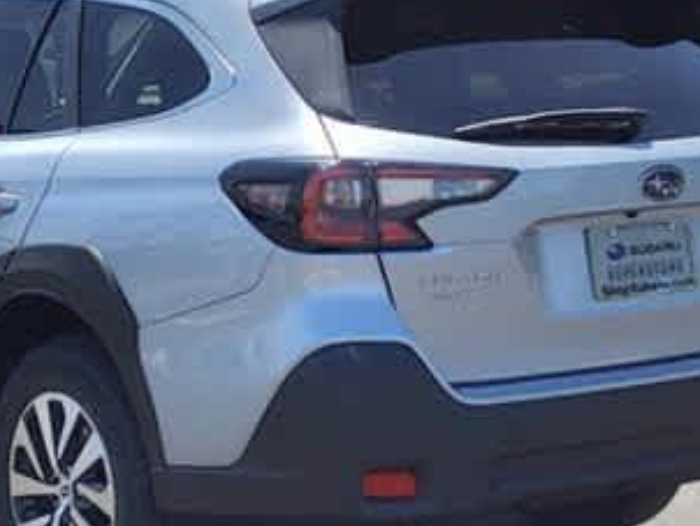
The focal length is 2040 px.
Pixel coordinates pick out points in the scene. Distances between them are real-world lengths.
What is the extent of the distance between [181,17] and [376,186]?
35.1 inches

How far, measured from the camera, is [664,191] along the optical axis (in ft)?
16.4

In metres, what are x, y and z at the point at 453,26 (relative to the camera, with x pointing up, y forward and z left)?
(0.58, 5.07, -0.25)

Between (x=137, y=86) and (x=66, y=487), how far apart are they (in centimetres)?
107

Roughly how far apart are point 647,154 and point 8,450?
191 cm

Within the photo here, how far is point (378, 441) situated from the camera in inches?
183

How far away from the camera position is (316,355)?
4655 mm

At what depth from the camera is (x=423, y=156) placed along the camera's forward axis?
4.73 meters

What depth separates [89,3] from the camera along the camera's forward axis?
18.4 ft

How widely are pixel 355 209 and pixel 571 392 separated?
68cm

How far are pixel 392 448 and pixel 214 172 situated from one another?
803 mm

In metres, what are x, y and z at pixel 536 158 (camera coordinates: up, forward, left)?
(0.25, 4.84, -0.44)

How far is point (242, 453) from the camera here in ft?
15.7

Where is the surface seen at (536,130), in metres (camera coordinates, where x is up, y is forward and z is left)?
(0.31, 4.91, -0.44)

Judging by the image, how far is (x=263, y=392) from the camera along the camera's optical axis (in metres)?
4.73

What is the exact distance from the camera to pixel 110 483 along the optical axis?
517cm

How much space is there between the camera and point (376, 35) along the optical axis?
5.00 m

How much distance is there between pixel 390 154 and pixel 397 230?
0.18m
